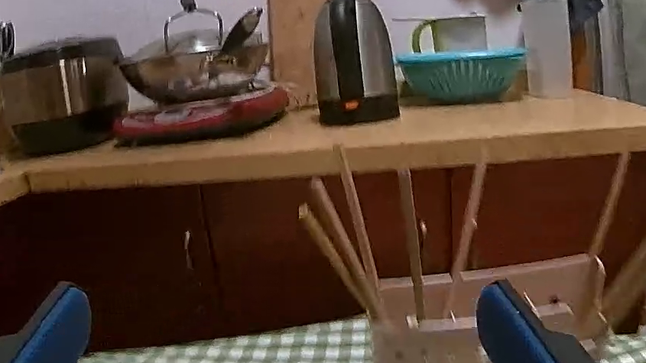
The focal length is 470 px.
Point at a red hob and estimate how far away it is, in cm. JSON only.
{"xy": [232, 115], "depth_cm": 80.6}
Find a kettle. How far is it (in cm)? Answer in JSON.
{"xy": [355, 67], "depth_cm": 76.8}
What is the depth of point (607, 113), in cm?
65.4
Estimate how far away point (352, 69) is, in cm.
76.8
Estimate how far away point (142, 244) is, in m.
0.756
